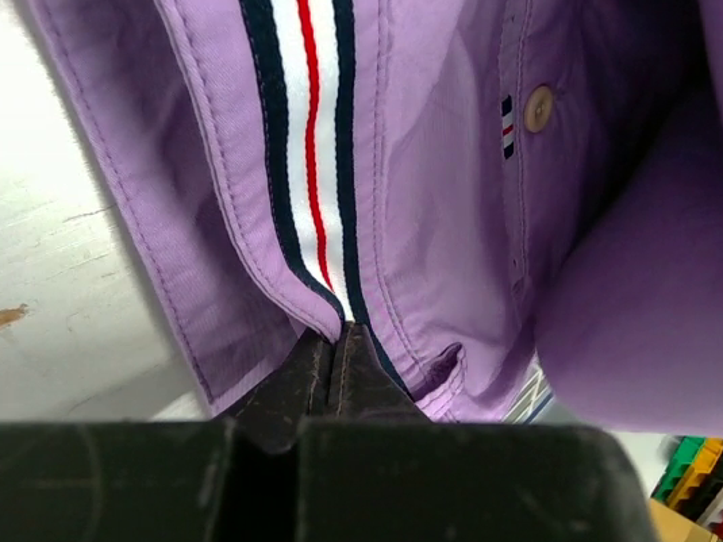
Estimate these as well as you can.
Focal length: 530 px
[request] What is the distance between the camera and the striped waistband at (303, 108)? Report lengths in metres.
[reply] 0.098 metres
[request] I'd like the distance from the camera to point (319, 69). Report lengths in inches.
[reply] 3.7 inches
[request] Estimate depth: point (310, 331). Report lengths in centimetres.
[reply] 13.2 centimetres
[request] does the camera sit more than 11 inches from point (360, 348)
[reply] Nope
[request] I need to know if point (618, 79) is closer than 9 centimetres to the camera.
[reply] Nope
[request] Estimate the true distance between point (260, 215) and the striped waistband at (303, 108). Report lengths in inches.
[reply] 0.9 inches
